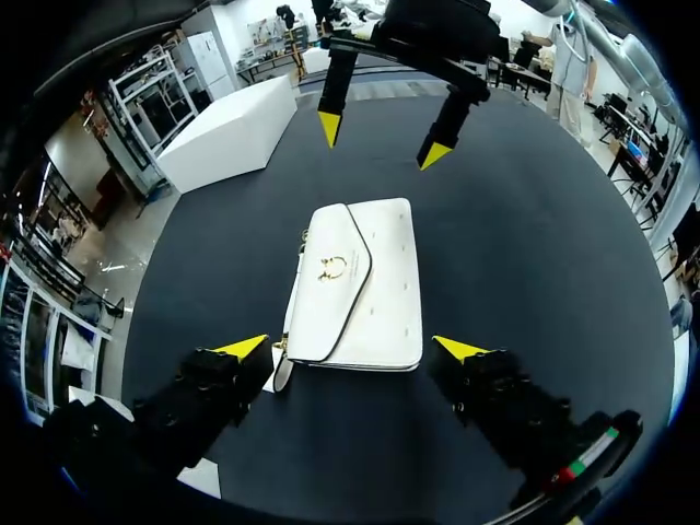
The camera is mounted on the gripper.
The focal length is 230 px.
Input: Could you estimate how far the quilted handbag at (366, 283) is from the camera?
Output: Around 235 mm
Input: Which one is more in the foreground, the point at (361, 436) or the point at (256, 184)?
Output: The point at (361, 436)
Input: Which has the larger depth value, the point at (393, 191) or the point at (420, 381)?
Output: The point at (393, 191)
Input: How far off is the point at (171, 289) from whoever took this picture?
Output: Around 353 mm
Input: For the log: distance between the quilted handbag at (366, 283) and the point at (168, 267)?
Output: Around 433 mm
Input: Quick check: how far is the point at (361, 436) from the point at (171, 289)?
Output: Around 417 mm
